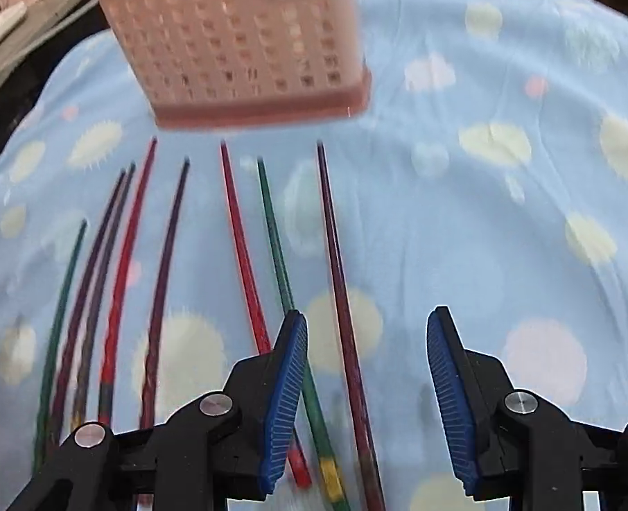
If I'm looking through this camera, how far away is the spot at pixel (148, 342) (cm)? Roughly 24.1cm.
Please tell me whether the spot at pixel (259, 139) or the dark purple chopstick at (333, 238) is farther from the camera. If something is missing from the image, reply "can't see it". The spot at pixel (259, 139).
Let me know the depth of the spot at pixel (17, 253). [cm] Roughly 30.4cm.
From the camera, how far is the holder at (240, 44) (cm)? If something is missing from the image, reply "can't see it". Roughly 26.1cm.
